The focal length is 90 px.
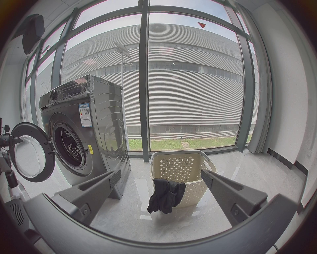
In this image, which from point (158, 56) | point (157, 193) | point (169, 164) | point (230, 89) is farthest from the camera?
point (230, 89)

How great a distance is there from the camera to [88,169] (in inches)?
16.17

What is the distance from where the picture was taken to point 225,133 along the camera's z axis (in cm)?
106.2

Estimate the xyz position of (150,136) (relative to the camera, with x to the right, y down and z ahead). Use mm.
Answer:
(-96, 117, 1023)

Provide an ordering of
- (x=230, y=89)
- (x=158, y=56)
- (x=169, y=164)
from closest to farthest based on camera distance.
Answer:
(x=169, y=164) < (x=158, y=56) < (x=230, y=89)

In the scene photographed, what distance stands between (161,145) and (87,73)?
1.333 meters

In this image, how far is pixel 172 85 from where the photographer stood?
0.844 meters

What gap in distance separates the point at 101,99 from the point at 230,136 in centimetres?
159.6

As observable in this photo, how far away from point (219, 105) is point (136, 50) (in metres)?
1.172

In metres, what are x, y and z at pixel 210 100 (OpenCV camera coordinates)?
(0.620, -0.308, 0.908)

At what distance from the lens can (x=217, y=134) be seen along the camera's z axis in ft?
3.471

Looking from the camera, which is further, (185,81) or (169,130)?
(169,130)

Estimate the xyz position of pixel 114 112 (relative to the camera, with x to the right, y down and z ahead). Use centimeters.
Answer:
(-30.1, -9.9, 53.8)

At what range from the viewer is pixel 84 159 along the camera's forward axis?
0.391 m

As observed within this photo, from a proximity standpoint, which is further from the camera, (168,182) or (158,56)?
(158,56)

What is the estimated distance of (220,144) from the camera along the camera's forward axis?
111.7 centimetres

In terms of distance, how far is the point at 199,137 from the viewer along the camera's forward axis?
1.056m

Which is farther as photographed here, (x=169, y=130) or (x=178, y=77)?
(x=169, y=130)

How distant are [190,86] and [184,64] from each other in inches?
9.74

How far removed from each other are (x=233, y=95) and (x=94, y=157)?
1.560 metres

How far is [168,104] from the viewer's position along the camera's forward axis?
906 mm

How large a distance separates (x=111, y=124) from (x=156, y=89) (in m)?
0.586

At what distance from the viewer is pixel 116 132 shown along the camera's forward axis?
57.6 cm
